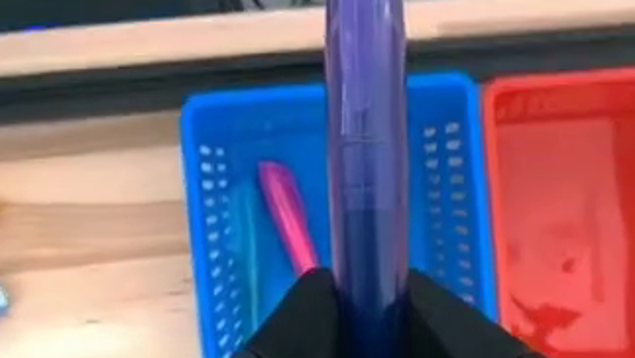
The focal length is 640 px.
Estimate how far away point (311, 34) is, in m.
0.288
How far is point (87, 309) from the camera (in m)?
0.294
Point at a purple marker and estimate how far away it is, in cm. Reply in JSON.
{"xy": [366, 46], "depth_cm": 9.3}
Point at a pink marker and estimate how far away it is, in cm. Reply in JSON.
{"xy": [278, 185], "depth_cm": 28.6}
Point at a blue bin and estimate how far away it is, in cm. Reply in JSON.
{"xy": [248, 126], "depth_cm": 26.6}
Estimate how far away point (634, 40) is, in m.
0.292
